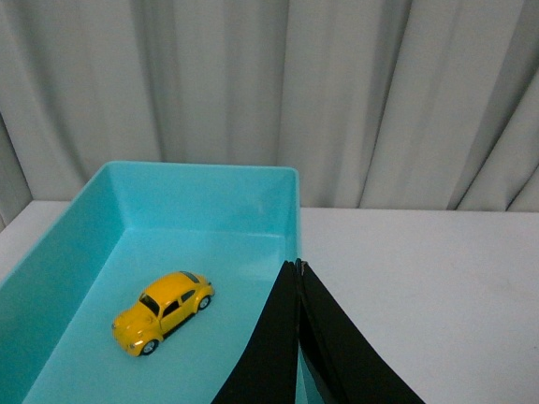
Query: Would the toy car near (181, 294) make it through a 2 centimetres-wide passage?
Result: no
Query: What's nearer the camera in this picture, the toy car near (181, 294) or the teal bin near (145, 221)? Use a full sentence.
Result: The nearer to the camera, of the toy car near (181, 294) and the teal bin near (145, 221), is the toy car.
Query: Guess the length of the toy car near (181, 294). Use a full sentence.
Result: End to end, the toy car near (181, 294) spans about 10 centimetres.
